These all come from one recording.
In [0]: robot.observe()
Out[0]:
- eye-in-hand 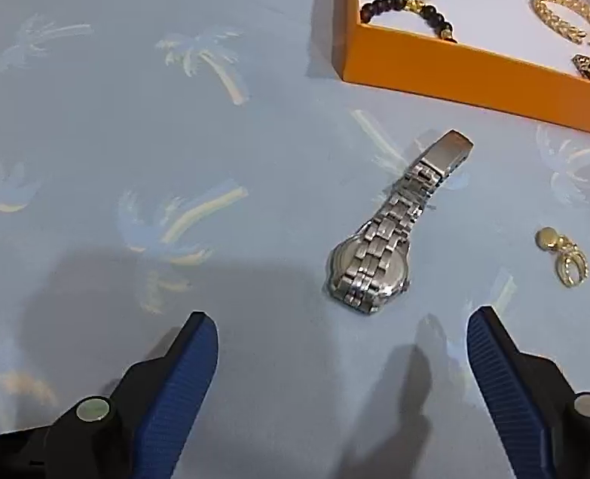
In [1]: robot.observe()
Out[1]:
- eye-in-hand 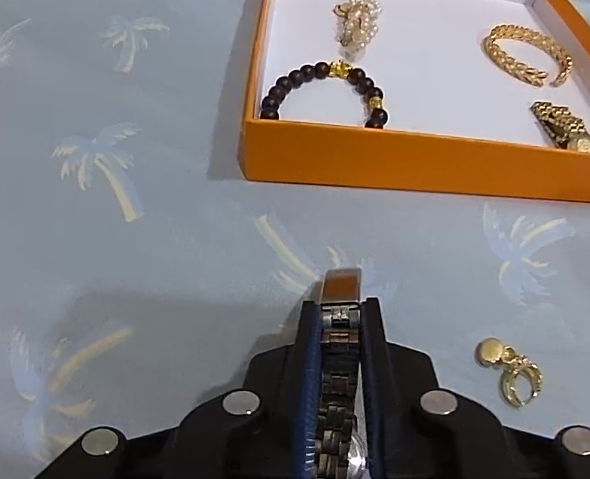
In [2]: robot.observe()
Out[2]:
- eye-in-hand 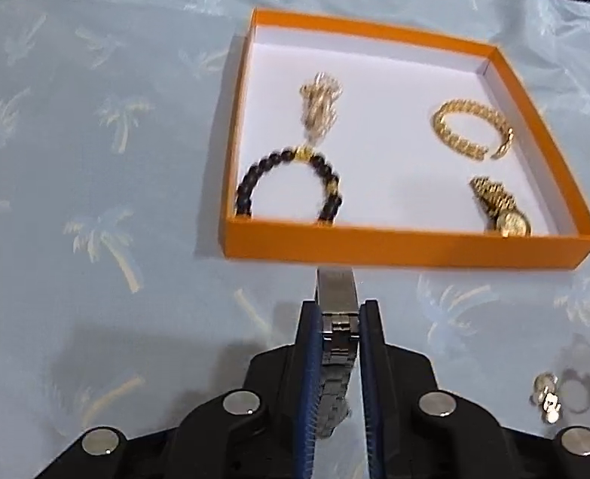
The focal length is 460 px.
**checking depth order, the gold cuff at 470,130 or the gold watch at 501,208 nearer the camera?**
The gold watch

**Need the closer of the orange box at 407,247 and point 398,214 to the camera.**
The orange box at 407,247

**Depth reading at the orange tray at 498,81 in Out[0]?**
~18.0 centimetres

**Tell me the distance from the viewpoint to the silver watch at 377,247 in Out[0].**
~14.5 centimetres

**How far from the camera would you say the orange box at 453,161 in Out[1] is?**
~16.4 centimetres

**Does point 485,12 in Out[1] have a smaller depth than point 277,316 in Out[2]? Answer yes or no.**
No

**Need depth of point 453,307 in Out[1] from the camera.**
~15.3 centimetres

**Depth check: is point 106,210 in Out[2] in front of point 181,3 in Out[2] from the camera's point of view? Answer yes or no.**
Yes

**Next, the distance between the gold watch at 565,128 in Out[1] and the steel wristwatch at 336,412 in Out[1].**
~18.1 centimetres

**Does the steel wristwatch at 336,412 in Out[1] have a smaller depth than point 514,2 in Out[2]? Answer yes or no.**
Yes

